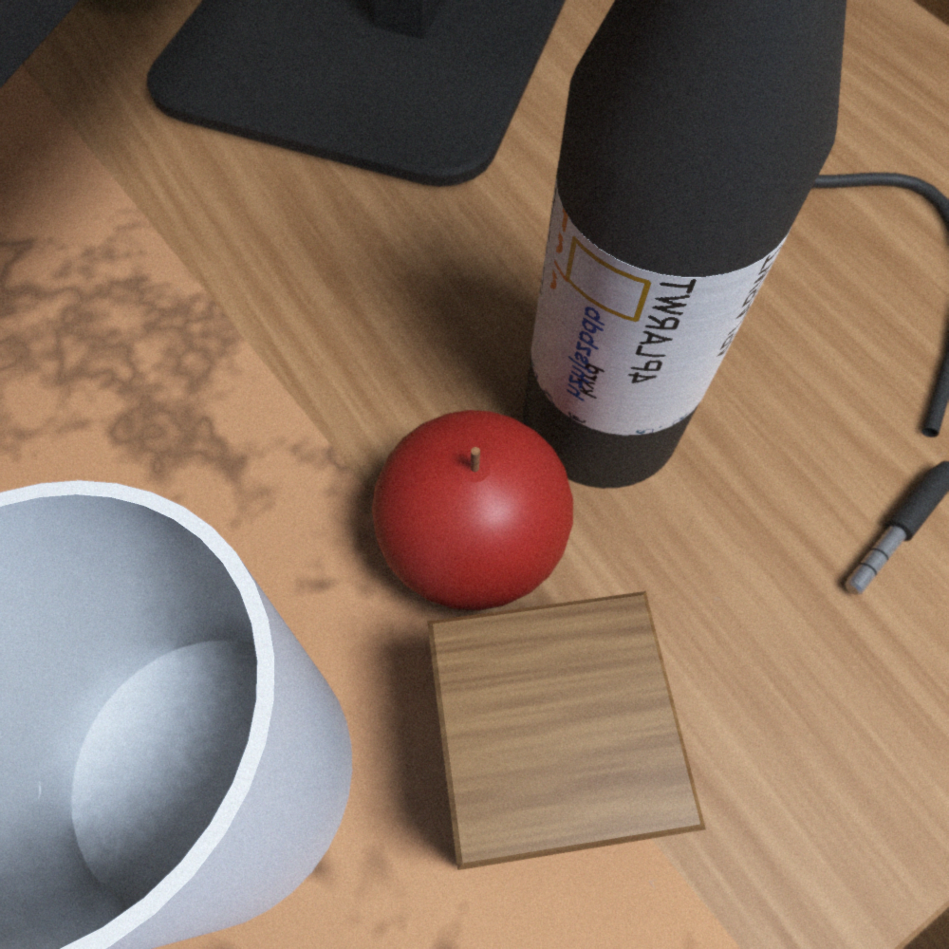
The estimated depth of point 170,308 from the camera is 31.7 centimeters.
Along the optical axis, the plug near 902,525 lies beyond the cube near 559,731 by 8.2 centimeters.
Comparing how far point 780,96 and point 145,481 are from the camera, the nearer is point 780,96.
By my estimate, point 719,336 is 21.2 centimeters from the camera.
